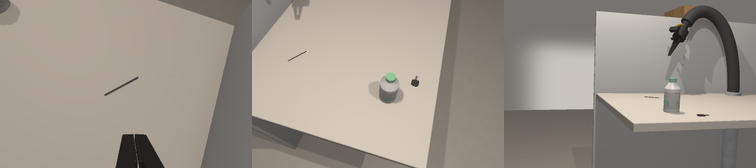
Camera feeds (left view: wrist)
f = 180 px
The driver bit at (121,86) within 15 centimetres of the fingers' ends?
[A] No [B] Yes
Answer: A
